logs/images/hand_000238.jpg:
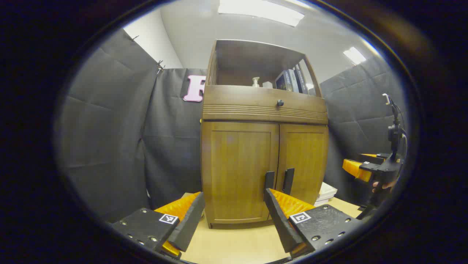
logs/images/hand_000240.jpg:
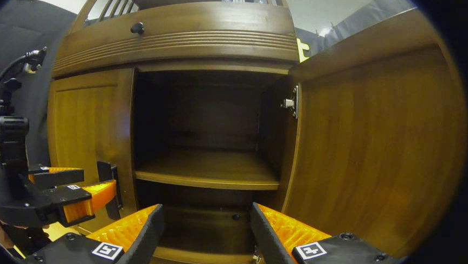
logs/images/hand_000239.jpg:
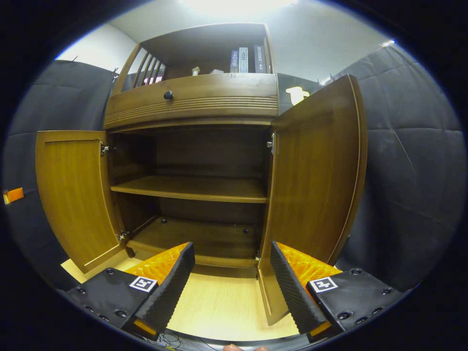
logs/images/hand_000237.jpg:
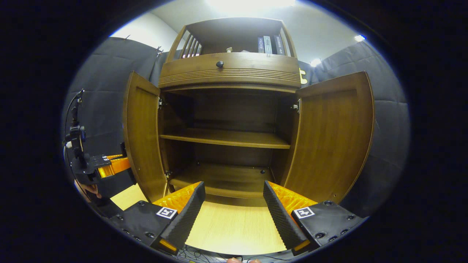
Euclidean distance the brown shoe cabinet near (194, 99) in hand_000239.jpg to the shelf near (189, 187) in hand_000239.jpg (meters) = 0.301
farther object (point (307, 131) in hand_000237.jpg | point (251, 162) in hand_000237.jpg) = point (251, 162) in hand_000237.jpg
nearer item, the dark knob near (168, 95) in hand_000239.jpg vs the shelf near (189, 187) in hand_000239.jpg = dark knob
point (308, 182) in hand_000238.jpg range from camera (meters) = 0.355
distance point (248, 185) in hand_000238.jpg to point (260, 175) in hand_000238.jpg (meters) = 0.060
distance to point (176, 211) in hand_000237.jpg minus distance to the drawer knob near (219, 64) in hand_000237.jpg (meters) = -0.258
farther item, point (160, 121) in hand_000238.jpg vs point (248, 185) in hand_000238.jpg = point (160, 121) in hand_000238.jpg
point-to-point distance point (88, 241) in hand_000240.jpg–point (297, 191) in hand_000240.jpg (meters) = 0.252
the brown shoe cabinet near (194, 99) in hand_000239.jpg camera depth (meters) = 0.347
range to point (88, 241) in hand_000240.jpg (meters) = 0.050
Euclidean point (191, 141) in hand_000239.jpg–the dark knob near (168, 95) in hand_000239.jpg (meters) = 0.388
